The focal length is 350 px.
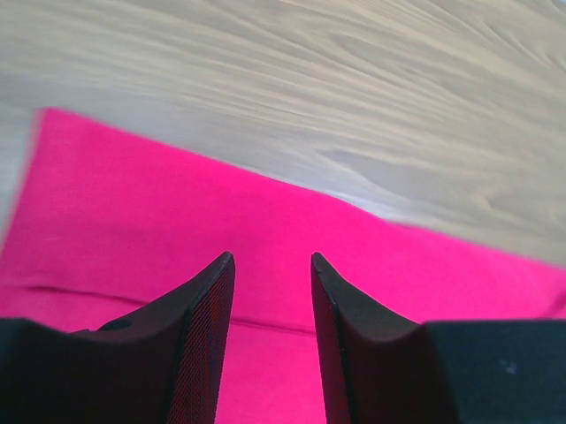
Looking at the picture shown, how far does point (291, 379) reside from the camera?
0.269 metres

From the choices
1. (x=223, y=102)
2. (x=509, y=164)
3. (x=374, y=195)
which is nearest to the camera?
(x=223, y=102)

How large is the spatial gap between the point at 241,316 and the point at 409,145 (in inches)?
8.08

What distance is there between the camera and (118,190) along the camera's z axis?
0.222 metres

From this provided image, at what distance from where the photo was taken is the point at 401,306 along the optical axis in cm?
30.6

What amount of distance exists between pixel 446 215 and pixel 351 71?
0.159 meters

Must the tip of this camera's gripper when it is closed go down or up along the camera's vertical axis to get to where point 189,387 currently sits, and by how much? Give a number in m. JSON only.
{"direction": "down", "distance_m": 0.021}

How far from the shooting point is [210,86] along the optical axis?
24.4 centimetres

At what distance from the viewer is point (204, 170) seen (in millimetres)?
241

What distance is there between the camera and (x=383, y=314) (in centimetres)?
8.1

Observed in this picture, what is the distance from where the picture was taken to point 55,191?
0.211m

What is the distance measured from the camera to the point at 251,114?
25.5 centimetres

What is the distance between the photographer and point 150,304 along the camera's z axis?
9.0 cm

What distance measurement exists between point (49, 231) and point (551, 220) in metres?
0.472

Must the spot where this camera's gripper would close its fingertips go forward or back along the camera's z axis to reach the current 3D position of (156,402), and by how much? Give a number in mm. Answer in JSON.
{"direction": "back", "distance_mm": 85}

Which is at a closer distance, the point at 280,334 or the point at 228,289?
the point at 228,289

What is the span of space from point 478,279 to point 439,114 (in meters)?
0.164

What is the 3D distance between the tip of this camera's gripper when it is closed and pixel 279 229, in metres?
0.113

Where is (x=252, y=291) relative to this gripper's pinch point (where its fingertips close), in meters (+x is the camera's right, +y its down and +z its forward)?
(-0.018, 0.037, 0.106)

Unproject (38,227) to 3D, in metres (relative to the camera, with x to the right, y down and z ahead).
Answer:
(-0.150, 0.007, 0.208)

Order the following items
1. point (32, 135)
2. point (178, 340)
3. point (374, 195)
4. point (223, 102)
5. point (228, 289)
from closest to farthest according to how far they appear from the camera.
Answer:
point (178, 340), point (228, 289), point (32, 135), point (223, 102), point (374, 195)

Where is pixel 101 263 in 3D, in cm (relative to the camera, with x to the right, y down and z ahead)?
(-11.7, 3.0, 21.8)

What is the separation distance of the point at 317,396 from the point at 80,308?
0.189 meters

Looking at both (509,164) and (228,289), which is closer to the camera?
(228,289)

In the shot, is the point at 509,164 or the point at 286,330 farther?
the point at 509,164

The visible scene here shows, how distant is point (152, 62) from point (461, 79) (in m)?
0.276

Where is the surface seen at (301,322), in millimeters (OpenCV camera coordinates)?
(12, 83, 270)
